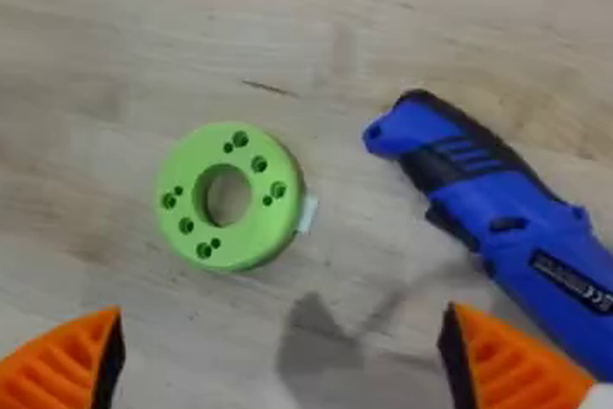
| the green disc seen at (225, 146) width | 9 centimeters |
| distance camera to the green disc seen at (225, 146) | 38 centimeters |
